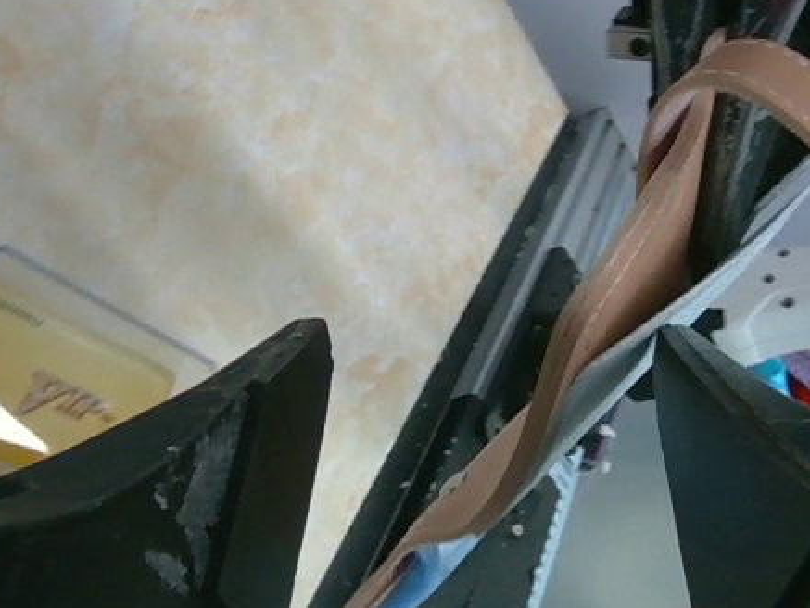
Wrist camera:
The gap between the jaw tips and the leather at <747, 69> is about 6.7 centimeters.
